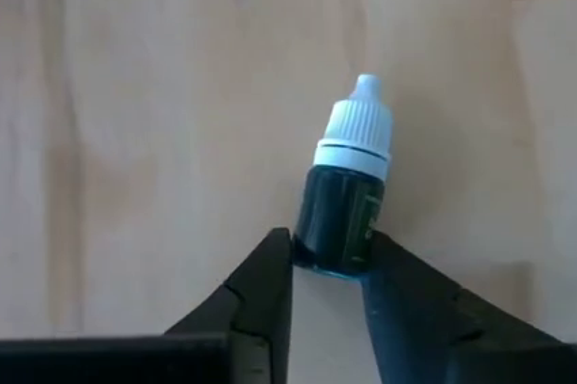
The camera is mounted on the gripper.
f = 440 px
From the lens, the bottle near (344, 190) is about 10 cm away.
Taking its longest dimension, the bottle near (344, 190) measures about 5 cm.
